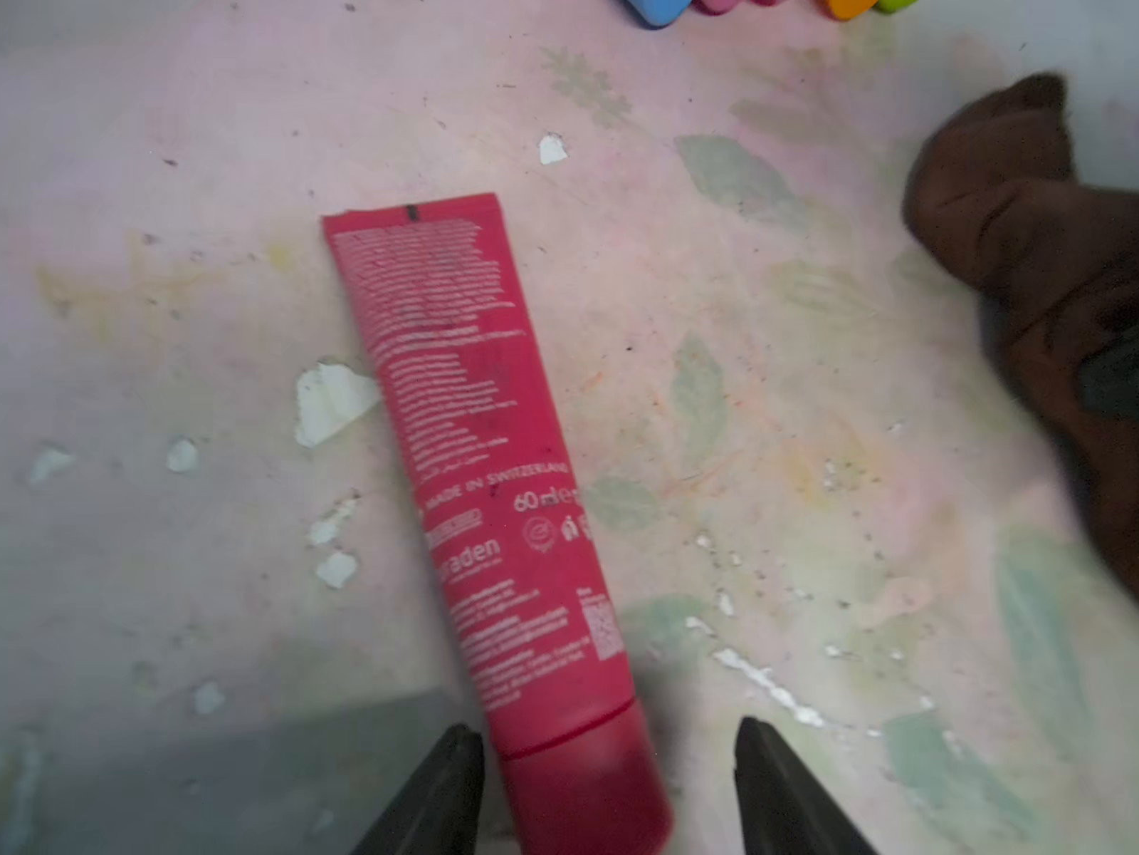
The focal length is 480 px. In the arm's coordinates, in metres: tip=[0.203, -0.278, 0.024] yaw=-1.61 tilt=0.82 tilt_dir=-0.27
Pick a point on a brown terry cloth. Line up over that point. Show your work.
Brown terry cloth: at (1085, 259)
Spot straight below the gripper: (609, 726)
Offset right in the picture ≈ 0.145 m
Offset up in the picture ≈ 0.118 m
Picture right, in the arm's axes = (cos(yaw), sin(yaw)) = (cos(-1.61), sin(-1.61)) = (-0.039, -0.999)
Picture up, in the arm's axes = (-sin(yaw), cos(yaw)) = (0.999, -0.039)
Move = offset right × picture right + offset up × picture up = 0.145 × (-0.039, -0.999) + 0.118 × (0.999, -0.039) = (0.112, -0.149) m
New position = tip + move = (0.203, -0.278) + (0.112, -0.149) = (0.315, -0.427) m
Distance to move = √(0.112² + (-0.149)²) = 0.186 m
Lined up before moving (within 0.02 m)? 0.186 ≥ 0.02, so no
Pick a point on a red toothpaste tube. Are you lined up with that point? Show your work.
Red toothpaste tube: at (426, 262)
Spot straight below the gripper: (609, 726)
Offset right in the picture ≈ -0.045 m
Offset up in the picture ≈ 0.093 m
Picture right, in the arm's axes = (cos(yaw), sin(yaw)) = (cos(-1.61), sin(-1.61)) = (-0.039, -0.999)
Picture up, in the arm's axes = (-sin(yaw), cos(yaw)) = (0.999, -0.039)
Move = offset right × picture right + offset up × picture up = -0.045 × (-0.039, -0.999) + 0.093 × (0.999, -0.039) = (0.095, 0.041) m
New position = tip + move = (0.203, -0.278) + (0.095, 0.041) = (0.298, -0.237) m
Distance to move = √(0.095² + 0.041²) = 0.103 m
Lined up (within 0.02 m)? 0.103 ≥ 0.02, so no
